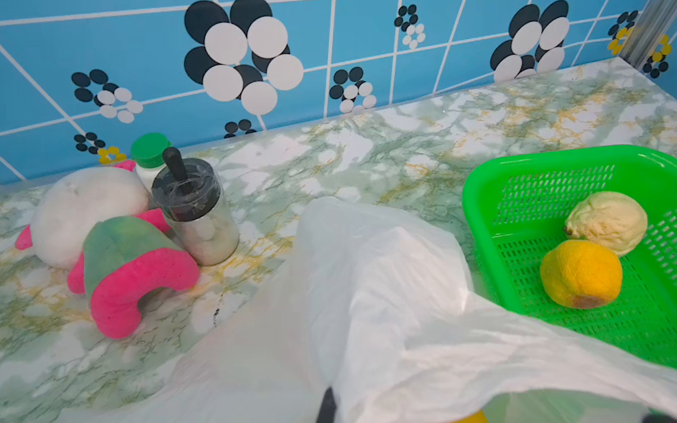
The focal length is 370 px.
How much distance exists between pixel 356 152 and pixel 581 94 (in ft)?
1.323

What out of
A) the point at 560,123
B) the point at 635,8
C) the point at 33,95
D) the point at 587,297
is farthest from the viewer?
the point at 635,8

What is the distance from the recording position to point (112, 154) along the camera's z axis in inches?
21.93

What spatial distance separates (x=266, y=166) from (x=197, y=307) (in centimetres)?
20.8

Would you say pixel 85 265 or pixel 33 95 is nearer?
pixel 85 265

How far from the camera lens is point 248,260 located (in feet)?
1.455

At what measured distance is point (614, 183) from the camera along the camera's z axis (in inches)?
16.79

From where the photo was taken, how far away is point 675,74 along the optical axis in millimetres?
648

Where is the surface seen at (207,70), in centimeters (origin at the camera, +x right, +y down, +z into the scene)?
(-18.2, -18.6, 50.7)

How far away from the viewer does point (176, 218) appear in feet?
1.208

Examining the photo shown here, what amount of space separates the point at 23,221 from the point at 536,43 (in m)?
0.829

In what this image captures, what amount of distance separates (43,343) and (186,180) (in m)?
0.226

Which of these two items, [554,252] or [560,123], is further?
[560,123]

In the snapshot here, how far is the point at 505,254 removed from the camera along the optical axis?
440 millimetres

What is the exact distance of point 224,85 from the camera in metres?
0.529

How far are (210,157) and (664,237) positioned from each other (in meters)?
0.583

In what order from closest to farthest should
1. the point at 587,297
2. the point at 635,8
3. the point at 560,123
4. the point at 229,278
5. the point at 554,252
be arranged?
1. the point at 587,297
2. the point at 554,252
3. the point at 229,278
4. the point at 560,123
5. the point at 635,8

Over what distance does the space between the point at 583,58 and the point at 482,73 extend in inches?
8.68

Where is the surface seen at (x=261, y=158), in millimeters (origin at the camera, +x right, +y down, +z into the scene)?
(-113, -75, 541)

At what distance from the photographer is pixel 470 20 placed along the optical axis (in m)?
0.566

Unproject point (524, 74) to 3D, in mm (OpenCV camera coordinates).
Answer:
(351, -242, 679)

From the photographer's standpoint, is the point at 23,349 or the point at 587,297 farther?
the point at 23,349

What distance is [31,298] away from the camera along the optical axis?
0.421 m
